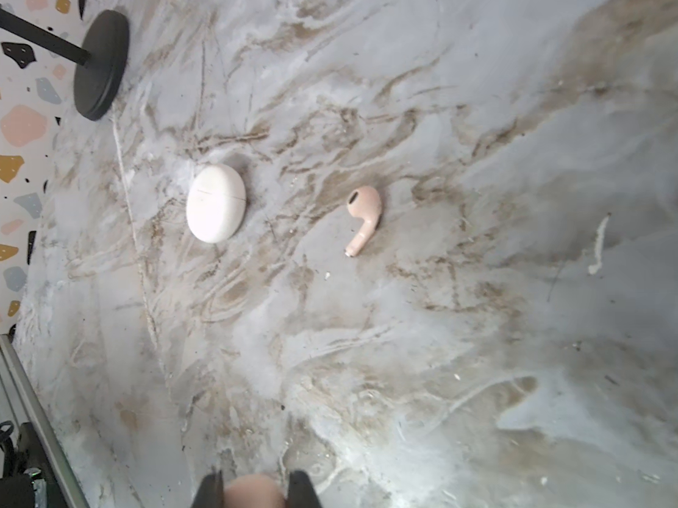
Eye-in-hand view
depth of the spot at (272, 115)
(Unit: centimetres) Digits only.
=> 26.0
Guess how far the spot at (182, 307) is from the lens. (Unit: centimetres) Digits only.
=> 28.9
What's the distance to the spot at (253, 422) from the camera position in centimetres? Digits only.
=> 23.4
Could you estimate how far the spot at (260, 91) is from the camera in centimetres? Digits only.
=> 27.0
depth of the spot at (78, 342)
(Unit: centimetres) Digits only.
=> 38.7
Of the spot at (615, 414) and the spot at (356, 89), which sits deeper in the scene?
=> spot at (356, 89)
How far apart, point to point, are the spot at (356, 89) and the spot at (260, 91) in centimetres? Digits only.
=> 7.9
